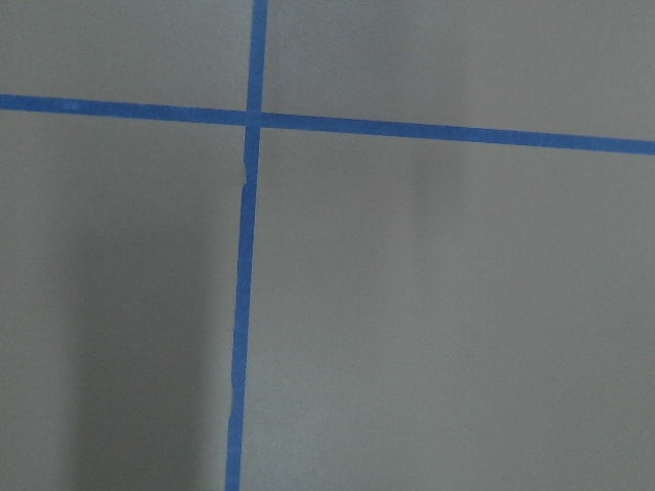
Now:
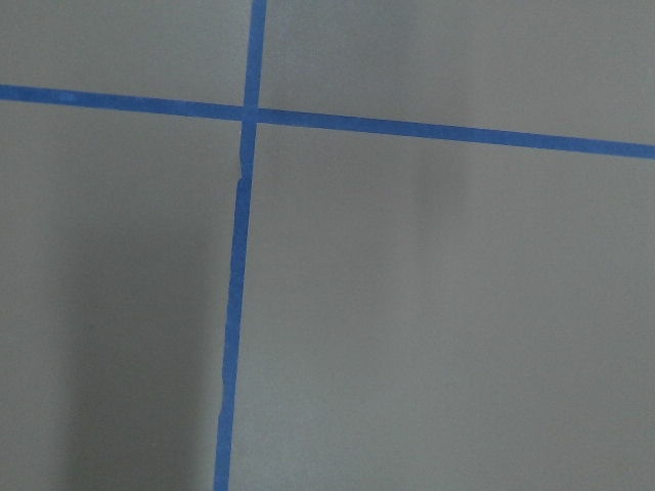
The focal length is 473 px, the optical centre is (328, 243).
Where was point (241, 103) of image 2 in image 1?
[244, 108]
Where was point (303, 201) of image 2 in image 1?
[308, 204]
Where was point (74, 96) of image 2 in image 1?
[77, 105]
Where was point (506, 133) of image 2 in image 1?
[509, 132]
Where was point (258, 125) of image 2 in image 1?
[261, 129]
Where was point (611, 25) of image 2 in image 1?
[614, 21]
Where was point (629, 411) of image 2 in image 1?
[635, 406]
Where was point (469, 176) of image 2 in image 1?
[472, 176]
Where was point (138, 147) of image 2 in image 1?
[143, 154]
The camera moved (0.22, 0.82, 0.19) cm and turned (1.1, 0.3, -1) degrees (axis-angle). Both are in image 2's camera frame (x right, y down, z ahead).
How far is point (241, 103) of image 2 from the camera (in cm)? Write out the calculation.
Match in image 1: (244, 108)
Lens distortion: small
With the camera's turn undone = (244, 108) rotated by (-1.1, -0.3, 1) degrees = (244, 116)
Disparity in y = 116 - 103 = 13 px
Pixels from centre = 116 - 243 = -127 px
Depth = (focal length * move down - pixels from centre * move ahead) / disparity = (473 * 0.82 - (-127) * 0.19) / 13 = (387.86 - (-24.13)) / 13 = 411.99 / 13 = 31.7 cm
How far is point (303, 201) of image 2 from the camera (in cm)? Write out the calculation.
Match in image 1: (308, 204)
Lens distortion: small
With the camera's turn undone = (308, 204) rotated by (-1.1, -0.3, 1) degrees = (306, 213)
Disparity in y = 213 - 201 = 12 px
Pixels from centre = 213 - 243 = -30 px
Depth = (focal length * move down - pixels from centre * move ahead) / disparity = (473 * 0.82 - (-30) * 0.19) / 12 = (387.86 - (-5.7)) / 12 = 393.56 / 12 = 32.8 cm
